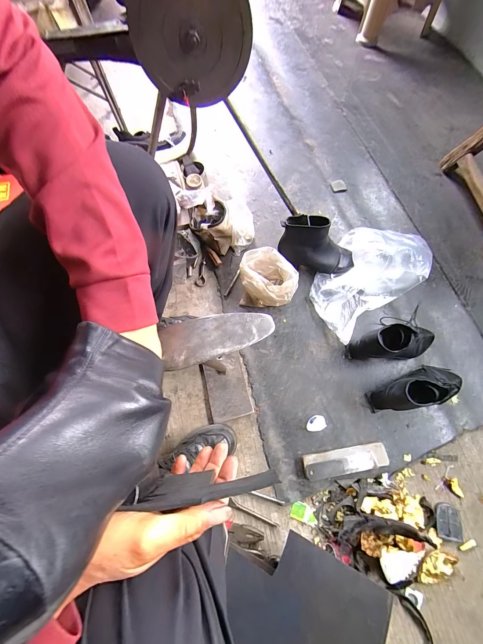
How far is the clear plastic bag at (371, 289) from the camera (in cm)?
67.0
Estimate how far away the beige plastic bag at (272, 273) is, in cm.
66.5
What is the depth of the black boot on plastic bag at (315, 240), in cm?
67.8
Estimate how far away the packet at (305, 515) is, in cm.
55.1
